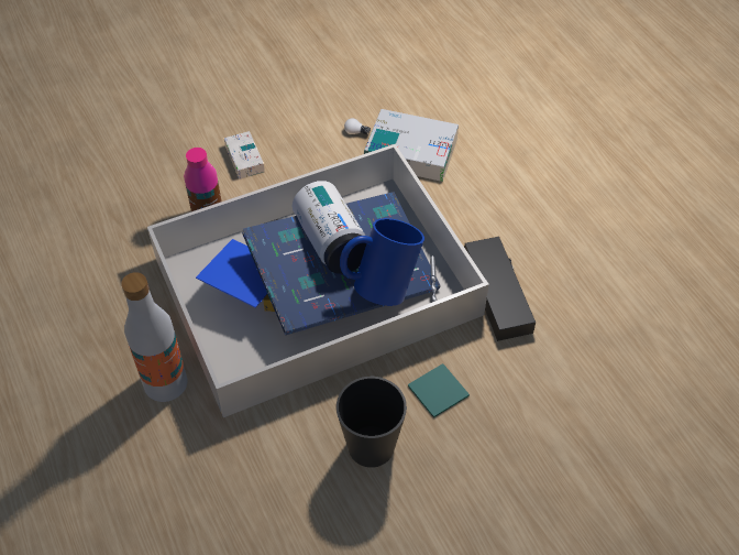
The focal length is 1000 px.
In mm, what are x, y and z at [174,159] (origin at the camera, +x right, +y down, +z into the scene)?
(-320, -194, 1643)

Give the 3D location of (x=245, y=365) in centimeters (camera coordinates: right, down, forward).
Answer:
(-17.3, 12.2, 140.0)

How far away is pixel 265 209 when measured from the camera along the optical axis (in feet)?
5.031

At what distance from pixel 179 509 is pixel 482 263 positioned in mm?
551

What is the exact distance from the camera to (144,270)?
4.935 ft

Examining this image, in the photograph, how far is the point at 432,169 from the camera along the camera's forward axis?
1595 millimetres

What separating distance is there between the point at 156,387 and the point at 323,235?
306mm

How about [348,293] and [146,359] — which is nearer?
[146,359]

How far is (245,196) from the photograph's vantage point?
149.3cm

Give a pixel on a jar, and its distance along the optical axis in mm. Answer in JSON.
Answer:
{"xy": [328, 224], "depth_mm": 1399}

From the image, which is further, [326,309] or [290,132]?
[290,132]

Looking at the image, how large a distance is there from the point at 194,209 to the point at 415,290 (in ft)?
1.181

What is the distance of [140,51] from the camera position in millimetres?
1804

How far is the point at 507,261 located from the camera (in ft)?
4.844

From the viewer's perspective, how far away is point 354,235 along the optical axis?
4.556 ft

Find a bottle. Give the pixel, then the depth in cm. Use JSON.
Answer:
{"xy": [152, 341], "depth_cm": 125.6}

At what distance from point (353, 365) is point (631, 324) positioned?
1.333 feet

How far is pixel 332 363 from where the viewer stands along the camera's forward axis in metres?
1.372

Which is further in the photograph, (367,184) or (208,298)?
(367,184)

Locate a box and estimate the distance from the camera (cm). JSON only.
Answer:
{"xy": [244, 154], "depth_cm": 161.8}
